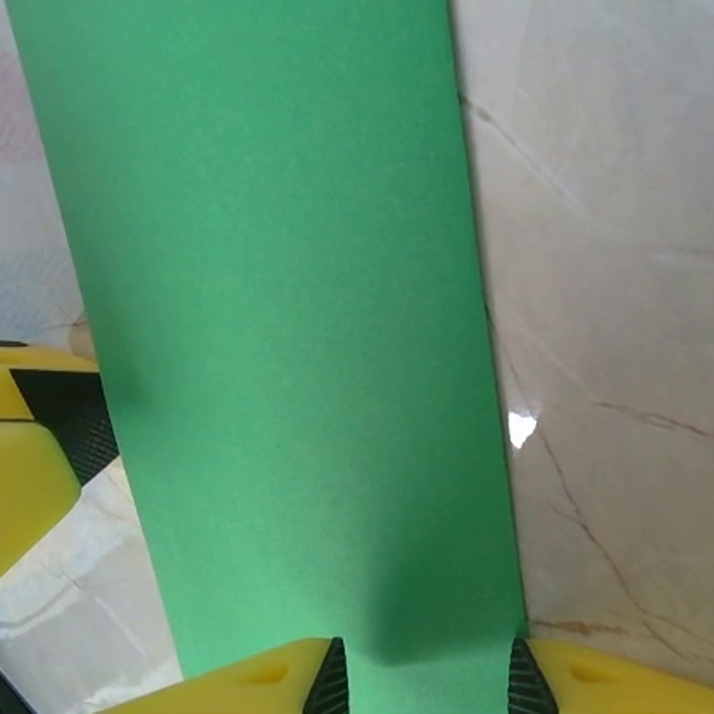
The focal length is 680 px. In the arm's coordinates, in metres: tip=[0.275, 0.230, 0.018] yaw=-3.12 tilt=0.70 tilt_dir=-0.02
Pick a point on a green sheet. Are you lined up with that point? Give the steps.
Green sheet: at (259, 168)
Spot straight below the gripper: (457, 645)
Offset right in the picture ≈ -0.033 m
Offset up in the picture ≈ 0.064 m
Picture right, in the arm's axes = (cos(yaw), sin(yaw)) = (cos(-3.12), sin(-3.12)) = (-1.000, -0.022)
Picture up, in the arm's axes = (-sin(yaw), cos(yaw)) = (0.022, -1.000)
Move = offset right * picture right + offset up * picture up = -0.033 * (-1.000, -0.022) + 0.064 * (0.022, -1.000) = (0.034, -0.063) m
Goal = tip + move = (0.275, 0.230) + (0.034, -0.063) = (0.309, 0.167) m
Distance to move = sqrt(0.034^2 + (-0.063)^2) = 0.072 m
Lined up (within 0.02 m)? 0.072 >= 0.02, so no
